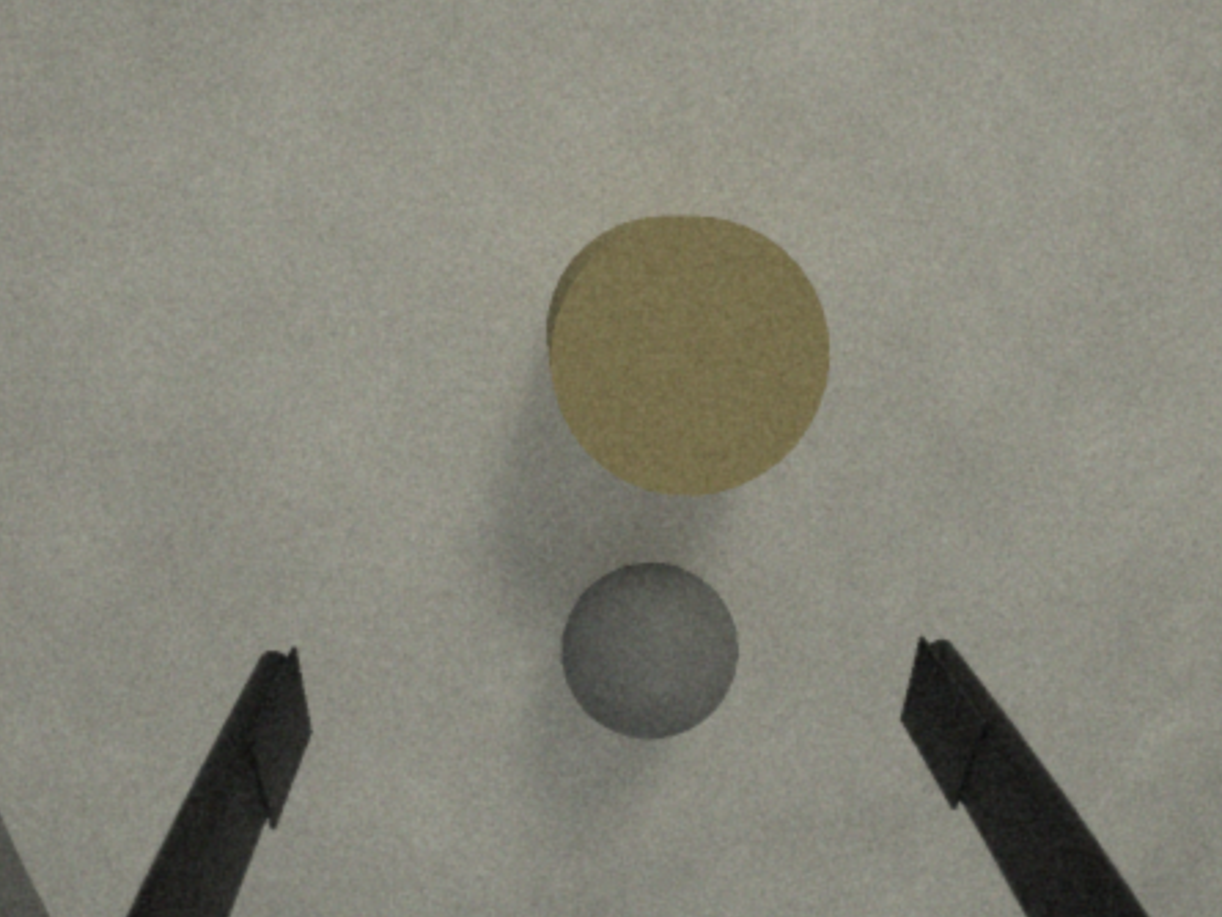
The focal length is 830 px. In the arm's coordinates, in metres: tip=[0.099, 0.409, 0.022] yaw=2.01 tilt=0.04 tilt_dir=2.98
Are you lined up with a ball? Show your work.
Ball: at (649, 652)
Where the gripper would land: (584, 524)
Error right in the image: about 0.010 m
Error up in the image: about -0.014 m
Image right, in the arm's axes = (cos(yaw), sin(yaw)) = (cos(2.01), sin(2.01)) = (-0.425, 0.905)
Image up, in the arm's axes = (-sin(yaw), cos(yaw)) = (-0.905, -0.425)
Move = error right * image right + error up * image up = 0.010 * (-0.425, 0.905) + (-0.014) * (-0.905, -0.425) = (0.008, 0.015) m
New position = tip + move = (0.099, 0.409) + (0.008, 0.015) = (0.107, 0.424) m
Length of the move = sqrt(0.008^2 + 0.015^2) = 0.017 m
Lined up (within 0.02 m)? 0.017 < 0.02, so yes
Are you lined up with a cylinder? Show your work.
Cylinder: at (687, 352)
Where the gripper would land: (584, 524)
Error right in the image: about 0.016 m
Error up in the image: about 0.046 m
Image right, in the arm's axes = (cos(yaw), sin(yaw)) = (cos(2.01), sin(2.01)) = (-0.425, 0.905)
Image up, in the arm's axes = (-sin(yaw), cos(yaw)) = (-0.905, -0.425)
Move = error right * image right + error up * image up = 0.016 * (-0.425, 0.905) + 0.046 * (-0.905, -0.425) = (-0.048, -0.005) m
New position = tip + move = (0.099, 0.409) + (-0.048, -0.005) = (0.051, 0.404) m
Length of the move = sqrt((-0.048)^2 + (-0.005)^2) = 0.048 m
Lined up (within 0.02 m)? 0.048 >= 0.02, so no
